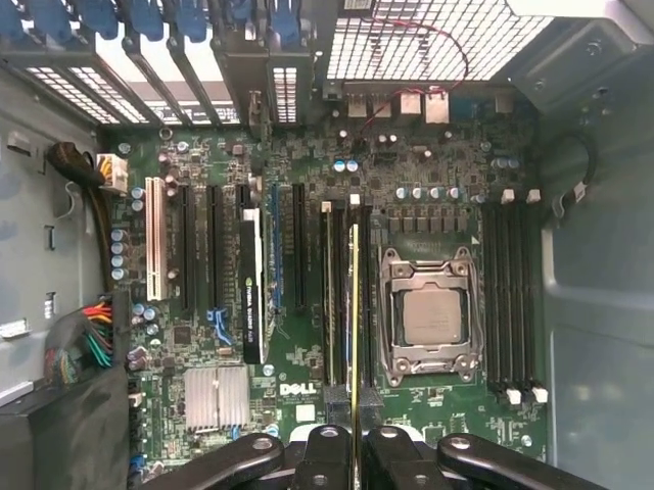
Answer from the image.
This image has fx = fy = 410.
the green board at (x=308, y=134) z distance from camera = 30.2 centimeters.
depth at the shiny silver square chip at (x=426, y=317) = 29.8 centimeters.
3D dist the green board at (x=308, y=134) to the point at (x=292, y=359) = 16.8 centimeters.
viewer distance to the point at (x=292, y=359) = 29.8 centimeters.
the point at (x=321, y=365) distance to camera = 29.9 centimeters.
